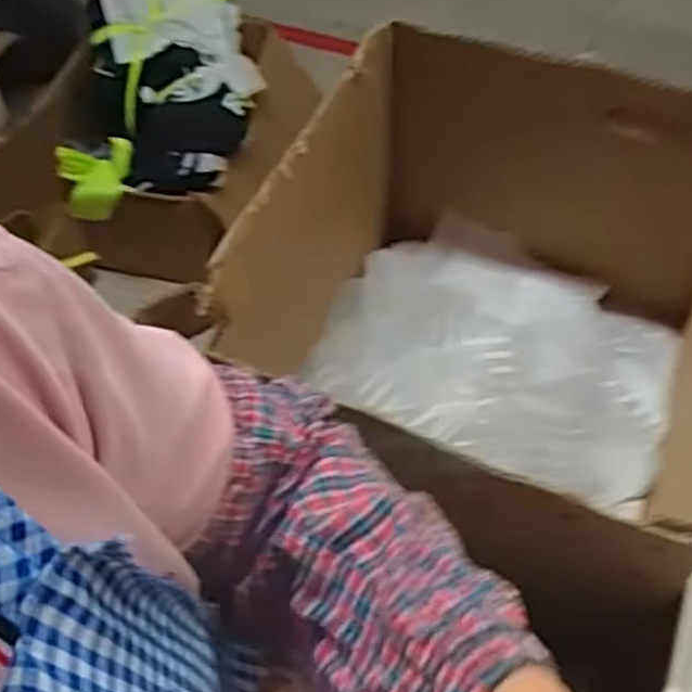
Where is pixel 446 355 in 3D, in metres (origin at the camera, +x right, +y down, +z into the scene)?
(0.098, 0.009, 0.812)

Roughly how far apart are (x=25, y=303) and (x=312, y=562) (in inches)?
6.15

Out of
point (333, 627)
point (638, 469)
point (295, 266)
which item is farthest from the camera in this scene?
point (295, 266)

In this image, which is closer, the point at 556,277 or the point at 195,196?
the point at 556,277

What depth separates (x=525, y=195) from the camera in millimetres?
851

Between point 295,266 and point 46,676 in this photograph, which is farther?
point 295,266

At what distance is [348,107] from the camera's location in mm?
830

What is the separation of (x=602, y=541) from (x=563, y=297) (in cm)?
41.6

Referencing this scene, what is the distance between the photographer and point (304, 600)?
34.1 centimetres

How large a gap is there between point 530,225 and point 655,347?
0.591 feet

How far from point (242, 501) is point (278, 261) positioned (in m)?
0.710

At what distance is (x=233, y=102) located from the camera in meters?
1.483

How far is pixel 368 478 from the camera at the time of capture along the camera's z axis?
0.378m

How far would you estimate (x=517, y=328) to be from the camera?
824 millimetres

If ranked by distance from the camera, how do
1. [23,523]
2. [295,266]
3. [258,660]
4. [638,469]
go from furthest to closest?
[295,266] > [638,469] > [258,660] > [23,523]

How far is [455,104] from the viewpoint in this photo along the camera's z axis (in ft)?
2.510

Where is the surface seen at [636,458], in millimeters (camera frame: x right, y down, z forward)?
(262, 101, 755)

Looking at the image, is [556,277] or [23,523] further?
[556,277]

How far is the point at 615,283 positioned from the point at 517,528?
47.1cm

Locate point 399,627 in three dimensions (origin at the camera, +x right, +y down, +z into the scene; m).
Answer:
(0.020, 0.102, 0.307)

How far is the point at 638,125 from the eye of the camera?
710 millimetres

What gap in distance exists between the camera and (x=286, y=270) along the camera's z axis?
1046mm

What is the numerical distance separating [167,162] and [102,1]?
413mm
